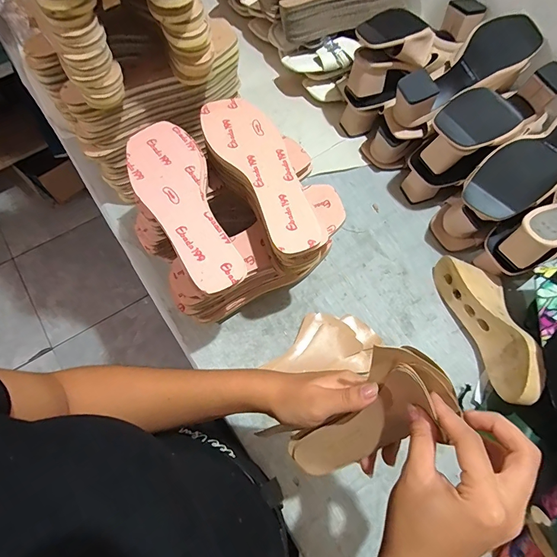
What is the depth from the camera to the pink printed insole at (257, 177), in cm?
46.0
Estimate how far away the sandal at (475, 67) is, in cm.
58.9
